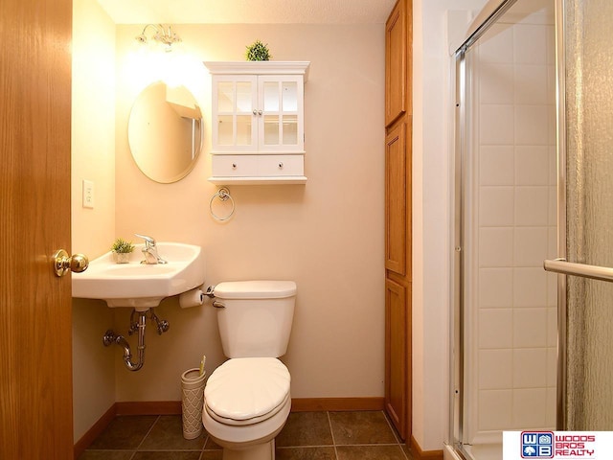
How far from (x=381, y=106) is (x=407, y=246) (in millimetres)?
830

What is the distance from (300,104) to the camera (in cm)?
154

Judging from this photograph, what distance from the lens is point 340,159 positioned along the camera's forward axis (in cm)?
171

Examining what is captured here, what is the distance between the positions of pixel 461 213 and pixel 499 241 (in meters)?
0.21

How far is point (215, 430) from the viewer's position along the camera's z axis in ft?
3.38

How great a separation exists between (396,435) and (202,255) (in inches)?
52.7

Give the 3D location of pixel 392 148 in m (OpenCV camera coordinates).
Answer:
(0.45, -0.43, 1.60)

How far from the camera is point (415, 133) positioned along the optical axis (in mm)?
1338

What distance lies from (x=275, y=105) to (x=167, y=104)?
2.08ft

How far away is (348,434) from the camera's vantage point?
150 centimetres

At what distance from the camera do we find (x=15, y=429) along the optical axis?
64cm

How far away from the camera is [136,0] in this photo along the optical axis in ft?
4.93

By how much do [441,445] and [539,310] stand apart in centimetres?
69

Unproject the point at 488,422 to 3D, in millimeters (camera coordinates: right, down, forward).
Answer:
(739, 777, 1236)

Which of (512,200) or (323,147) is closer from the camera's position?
(512,200)

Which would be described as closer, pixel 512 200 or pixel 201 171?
pixel 512 200

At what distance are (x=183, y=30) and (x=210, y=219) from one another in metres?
1.05

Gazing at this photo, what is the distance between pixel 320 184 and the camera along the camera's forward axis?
5.61 ft

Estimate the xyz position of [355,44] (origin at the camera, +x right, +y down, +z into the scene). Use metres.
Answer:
(0.27, -1.03, 1.70)

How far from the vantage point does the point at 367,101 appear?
1.71m

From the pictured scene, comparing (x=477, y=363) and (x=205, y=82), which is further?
(x=205, y=82)
